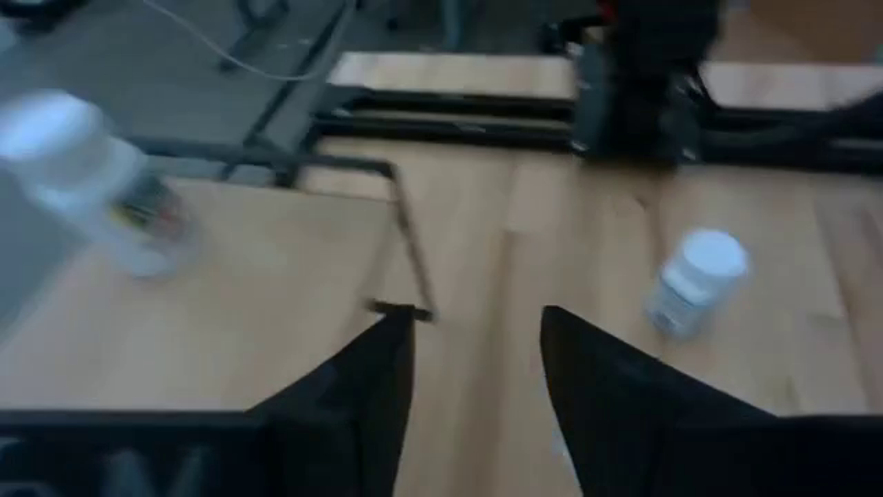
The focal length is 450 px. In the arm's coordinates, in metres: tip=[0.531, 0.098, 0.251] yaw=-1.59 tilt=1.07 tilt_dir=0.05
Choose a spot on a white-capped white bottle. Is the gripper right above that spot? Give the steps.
White-capped white bottle: pixel (84, 174)
Spot straight below the gripper: below the picture
Offset right in the picture ≈ -0.178 m
Offset up in the picture ≈ 0.103 m
Picture right, in the arm's axes = (cos(yaw), sin(yaw)) = (cos(-1.59), sin(-1.59)) = (-0.019, -1.000)
Picture up, in the arm's axes = (-sin(yaw), cos(yaw)) = (1.000, -0.019)
Move = offset right × picture right + offset up × picture up = -0.178 × (-0.019, -1.000) + 0.103 × (1.000, -0.019) = (0.106, 0.176) m
Target = tip + move = (0.531, 0.098) + (0.106, 0.176) = (0.637, 0.274) m
Length of the move = √(0.106² + 0.176²) = 0.205 m
Lined up (within 0.02 m)? 0.205 ≥ 0.02, so no
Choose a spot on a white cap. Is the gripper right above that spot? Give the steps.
White cap: pixel (53, 133)
Spot straight below the gripper: below the picture
Offset right in the picture ≈ -0.177 m
Offset up in the picture ≈ 0.106 m
Picture right, in the arm's axes = (cos(yaw), sin(yaw)) = (cos(-1.59), sin(-1.59)) = (-0.019, -1.000)
Picture up, in the arm's axes = (-sin(yaw), cos(yaw)) = (1.000, -0.019)
Move = offset right × picture right + offset up × picture up = -0.177 × (-0.019, -1.000) + 0.106 × (1.000, -0.019) = (0.109, 0.175) m
Target = tip + move = (0.531, 0.098) + (0.109, 0.175) = (0.640, 0.273) m
Length of the move = √(0.109² + 0.175²) = 0.206 m
Lined up (within 0.02 m)? 0.206 ≥ 0.02, so no
